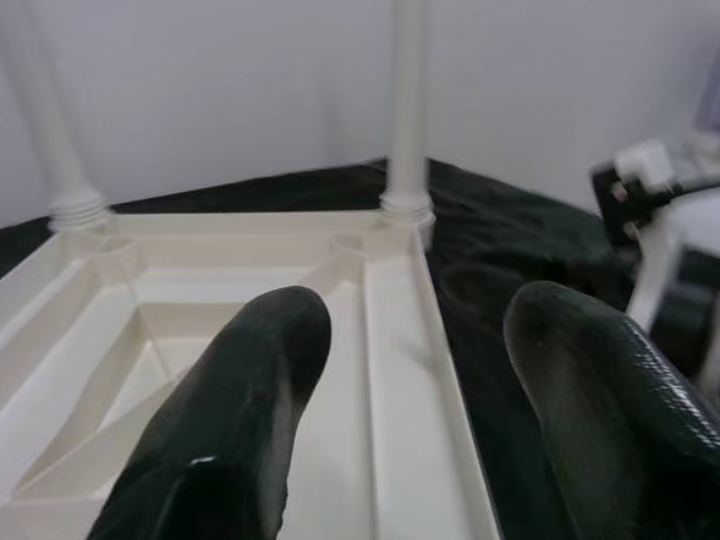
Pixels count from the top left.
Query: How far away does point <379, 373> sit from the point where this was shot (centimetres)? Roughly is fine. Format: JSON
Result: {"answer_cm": 31}
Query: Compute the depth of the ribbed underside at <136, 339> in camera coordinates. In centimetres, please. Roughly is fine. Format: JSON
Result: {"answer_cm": 34}
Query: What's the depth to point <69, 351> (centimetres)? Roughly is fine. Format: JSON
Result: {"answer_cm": 34}
